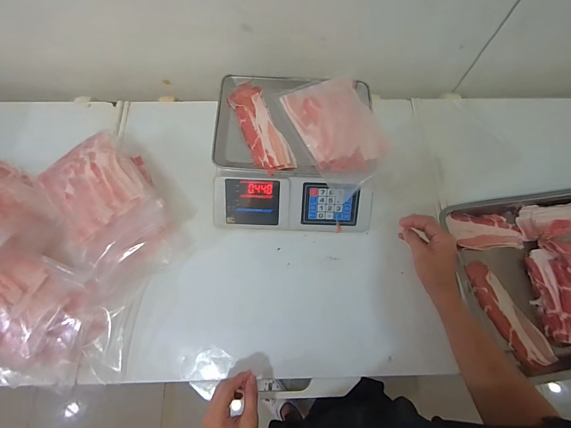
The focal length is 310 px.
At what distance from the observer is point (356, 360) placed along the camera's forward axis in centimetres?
59.2

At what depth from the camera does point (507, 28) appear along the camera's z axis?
2.272ft

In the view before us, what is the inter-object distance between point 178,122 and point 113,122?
15.7cm

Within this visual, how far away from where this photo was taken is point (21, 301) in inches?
20.41

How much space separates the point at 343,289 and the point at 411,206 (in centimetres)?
24.0

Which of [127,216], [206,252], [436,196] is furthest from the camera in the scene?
[436,196]

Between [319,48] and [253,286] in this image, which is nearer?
[253,286]

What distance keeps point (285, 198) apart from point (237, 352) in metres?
0.32

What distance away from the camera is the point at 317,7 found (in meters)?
0.70

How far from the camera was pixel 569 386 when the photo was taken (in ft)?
5.28

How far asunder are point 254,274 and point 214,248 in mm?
101

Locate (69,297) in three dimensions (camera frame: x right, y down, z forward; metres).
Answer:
(-0.388, 0.150, 0.546)

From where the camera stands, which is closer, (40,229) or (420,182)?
(40,229)

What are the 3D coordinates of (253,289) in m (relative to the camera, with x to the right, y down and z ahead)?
(-0.066, 0.155, 0.628)

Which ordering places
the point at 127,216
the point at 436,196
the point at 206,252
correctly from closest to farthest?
1. the point at 127,216
2. the point at 206,252
3. the point at 436,196

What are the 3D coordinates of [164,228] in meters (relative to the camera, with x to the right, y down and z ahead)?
(-0.250, 0.030, 0.635)

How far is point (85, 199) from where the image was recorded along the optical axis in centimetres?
56.9

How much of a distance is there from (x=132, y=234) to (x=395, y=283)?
53.0 cm

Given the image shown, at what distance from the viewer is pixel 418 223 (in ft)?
1.77

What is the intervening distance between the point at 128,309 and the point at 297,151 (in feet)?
1.48

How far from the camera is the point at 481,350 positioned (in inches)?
18.15

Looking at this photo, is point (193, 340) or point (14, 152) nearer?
point (193, 340)

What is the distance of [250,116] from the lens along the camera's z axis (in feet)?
2.12
